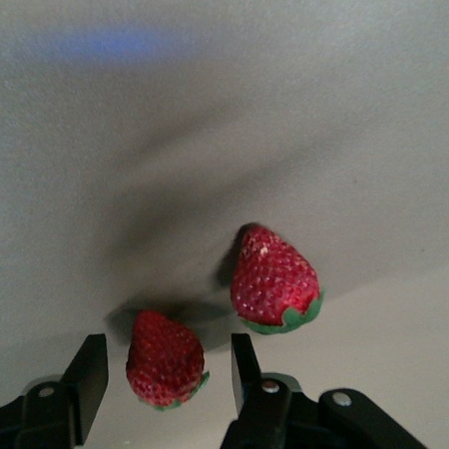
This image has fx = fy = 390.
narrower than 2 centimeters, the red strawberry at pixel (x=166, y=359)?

No

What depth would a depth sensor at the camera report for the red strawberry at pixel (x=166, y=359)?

The red strawberry at pixel (x=166, y=359) sits about 13.9 centimeters away.

